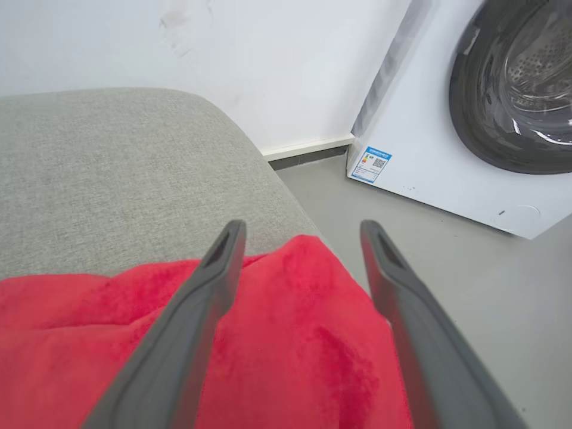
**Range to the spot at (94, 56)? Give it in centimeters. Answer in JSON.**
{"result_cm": 40}

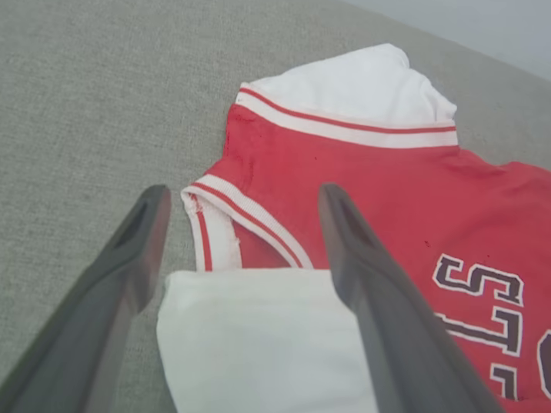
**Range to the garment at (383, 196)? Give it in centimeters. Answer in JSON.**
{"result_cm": 25}

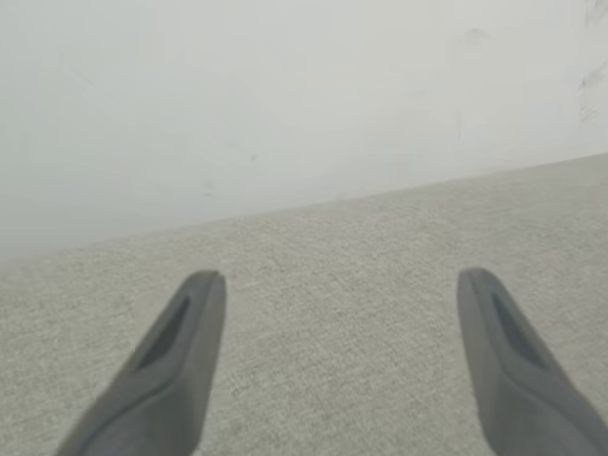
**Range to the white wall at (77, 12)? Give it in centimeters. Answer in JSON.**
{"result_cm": 40}

